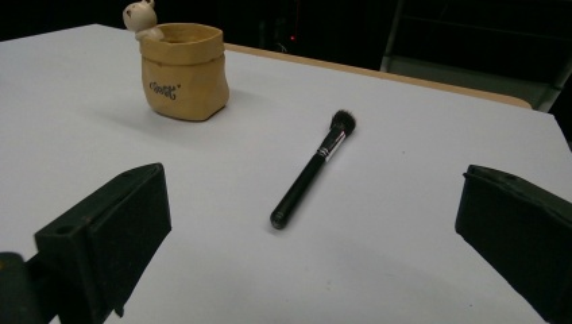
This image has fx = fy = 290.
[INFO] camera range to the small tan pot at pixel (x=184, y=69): 26 cm
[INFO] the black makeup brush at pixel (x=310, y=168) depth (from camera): 22 cm
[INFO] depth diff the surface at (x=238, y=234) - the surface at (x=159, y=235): 10 cm
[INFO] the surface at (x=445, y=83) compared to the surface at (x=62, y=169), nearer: the surface at (x=62, y=169)
